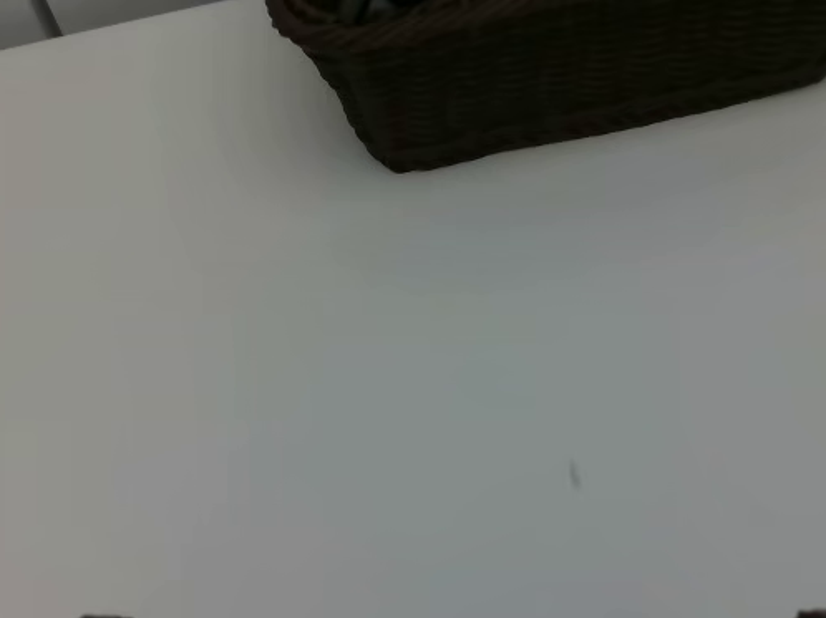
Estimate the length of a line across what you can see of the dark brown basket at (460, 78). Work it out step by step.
Actual span ≈ 23.9 cm
Opposite edges: (330, 84), (810, 84)
Span in the image = 810 - 330 = 480 px
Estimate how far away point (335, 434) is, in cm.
41.9
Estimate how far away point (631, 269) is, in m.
0.456
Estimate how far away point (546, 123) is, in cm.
49.1
